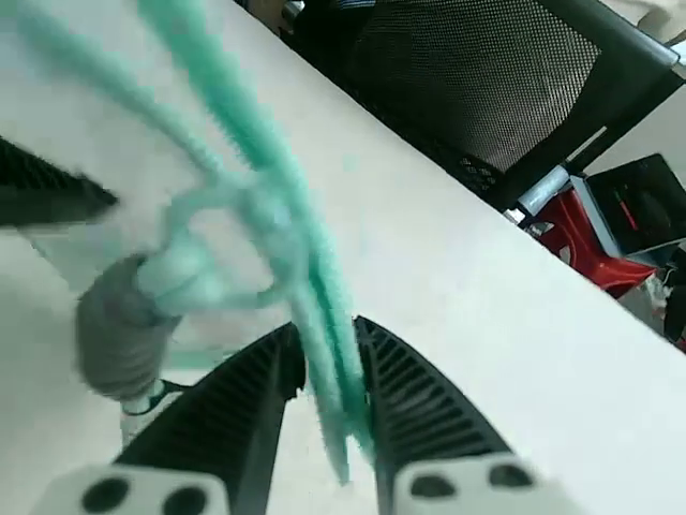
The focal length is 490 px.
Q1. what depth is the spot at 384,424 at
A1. 3.6in.

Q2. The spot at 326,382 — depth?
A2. 4.7in.

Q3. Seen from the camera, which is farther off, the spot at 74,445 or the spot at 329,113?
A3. The spot at 329,113.

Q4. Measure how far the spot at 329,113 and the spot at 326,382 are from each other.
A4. 15.5in.

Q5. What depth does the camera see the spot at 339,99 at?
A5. 19.5in.

